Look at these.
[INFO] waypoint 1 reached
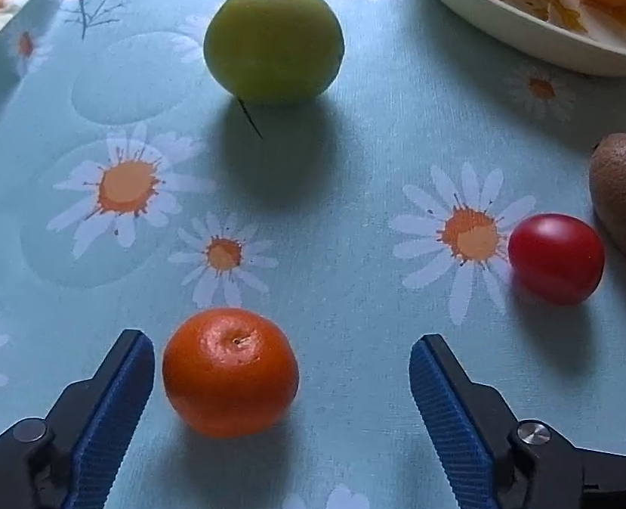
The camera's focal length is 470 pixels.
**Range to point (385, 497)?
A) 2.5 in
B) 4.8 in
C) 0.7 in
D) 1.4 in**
B

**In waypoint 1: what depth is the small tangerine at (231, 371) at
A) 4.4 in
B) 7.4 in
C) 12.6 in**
A

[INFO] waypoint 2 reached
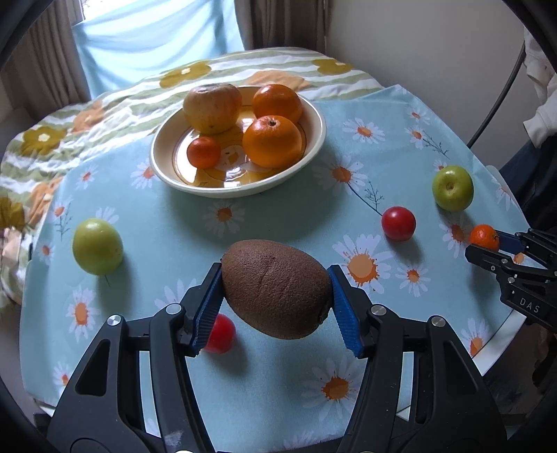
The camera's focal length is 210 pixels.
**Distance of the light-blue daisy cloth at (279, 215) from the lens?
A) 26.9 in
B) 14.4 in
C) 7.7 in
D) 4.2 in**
C

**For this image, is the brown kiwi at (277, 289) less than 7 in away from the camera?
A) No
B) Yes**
B

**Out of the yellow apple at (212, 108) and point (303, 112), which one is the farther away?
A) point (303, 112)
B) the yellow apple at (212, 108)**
A

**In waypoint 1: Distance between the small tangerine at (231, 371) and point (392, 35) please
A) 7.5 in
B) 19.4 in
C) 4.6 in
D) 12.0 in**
A

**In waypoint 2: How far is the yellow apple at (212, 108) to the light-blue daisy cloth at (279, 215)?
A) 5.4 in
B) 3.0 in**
A

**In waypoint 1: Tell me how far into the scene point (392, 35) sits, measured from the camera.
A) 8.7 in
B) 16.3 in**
A

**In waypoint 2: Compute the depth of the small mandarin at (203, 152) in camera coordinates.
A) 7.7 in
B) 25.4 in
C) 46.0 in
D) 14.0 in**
A

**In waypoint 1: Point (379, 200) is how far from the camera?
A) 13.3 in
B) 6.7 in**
B

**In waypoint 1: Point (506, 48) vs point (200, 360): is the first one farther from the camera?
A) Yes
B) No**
A

